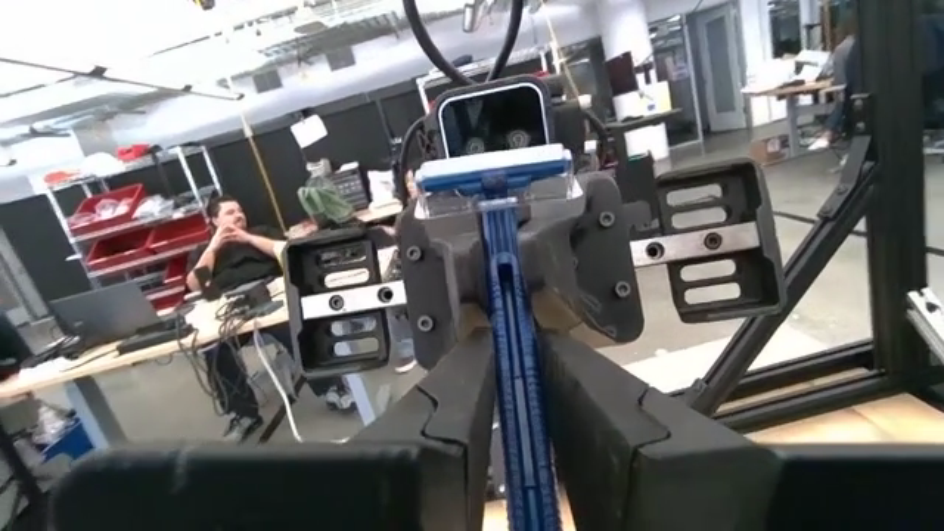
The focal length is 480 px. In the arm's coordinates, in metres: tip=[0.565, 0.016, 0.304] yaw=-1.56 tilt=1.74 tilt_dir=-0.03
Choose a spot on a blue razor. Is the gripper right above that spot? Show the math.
Blue razor: at (509, 316)
Spot straight below the gripper: (520, 353)
Error right in the image ≈ 0.000 m
Error up in the image ≈ -0.006 m (measured in the arm's xy plane; from this camera angle, the point appears above the landing spot)
Image right, in the arm's axes = (cos(yaw), sin(yaw)) = (cos(-1.56), sin(-1.56)) = (0.011, -1.000)
Image up, in the arm's axes = (-sin(yaw), cos(yaw)) = (1.000, 0.011)
Move = error right × image right + error up × image up = 0.000 × (0.011, -1.000) + (-0.006) × (1.000, 0.011) = (-0.006, 0.000) m
Target = tip + move = (0.565, 0.016) + (-0.006, 0.000) = (0.559, 0.016) m
Length of the move = √((-0.006)² + 0.000²) = 0.006 m
Lined up (within 0.02 m)? 0.006 < 0.02, so yes
